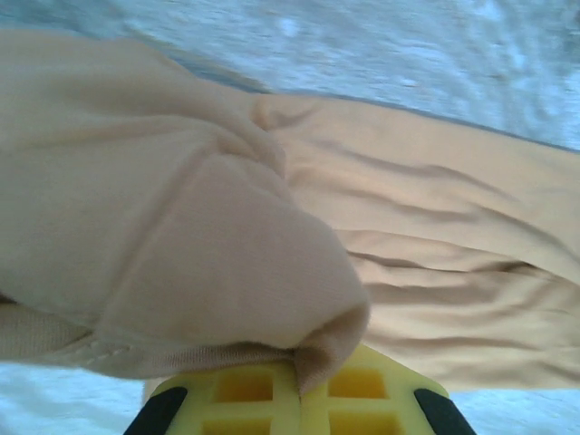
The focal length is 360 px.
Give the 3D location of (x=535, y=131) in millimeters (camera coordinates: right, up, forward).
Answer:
(174, 62, 254)

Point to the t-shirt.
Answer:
(227, 272)

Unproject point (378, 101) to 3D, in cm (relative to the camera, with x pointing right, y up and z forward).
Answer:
(5.3, 7.4, 22.4)

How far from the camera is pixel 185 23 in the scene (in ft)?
0.63

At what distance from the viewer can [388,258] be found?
0.24 meters

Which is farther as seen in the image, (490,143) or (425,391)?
(490,143)

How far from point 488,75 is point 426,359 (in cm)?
20.6

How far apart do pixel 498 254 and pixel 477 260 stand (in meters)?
0.02

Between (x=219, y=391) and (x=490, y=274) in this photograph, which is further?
(x=490, y=274)

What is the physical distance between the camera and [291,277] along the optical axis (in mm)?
72

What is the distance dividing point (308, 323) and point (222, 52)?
0.18m

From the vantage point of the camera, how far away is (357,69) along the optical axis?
0.22 metres

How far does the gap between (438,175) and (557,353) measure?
0.637ft

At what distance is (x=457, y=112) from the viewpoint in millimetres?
238

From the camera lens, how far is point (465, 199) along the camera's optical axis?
250mm

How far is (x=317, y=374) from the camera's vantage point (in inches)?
2.65

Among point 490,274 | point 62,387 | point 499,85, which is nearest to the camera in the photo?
point 62,387

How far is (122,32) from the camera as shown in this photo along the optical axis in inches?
7.33
